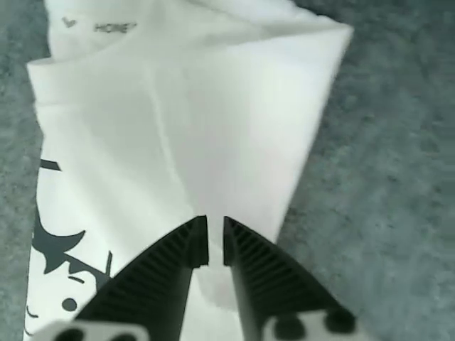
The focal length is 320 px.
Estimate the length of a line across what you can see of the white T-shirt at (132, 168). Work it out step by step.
Real size ≈ 14.6 cm
Edges: (41, 167), (301, 171)
Apparent size = √((301 - 41)² + (171 - 167)²) = 260 px
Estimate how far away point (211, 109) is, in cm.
15.9
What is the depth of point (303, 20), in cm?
15.1
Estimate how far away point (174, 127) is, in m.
0.162
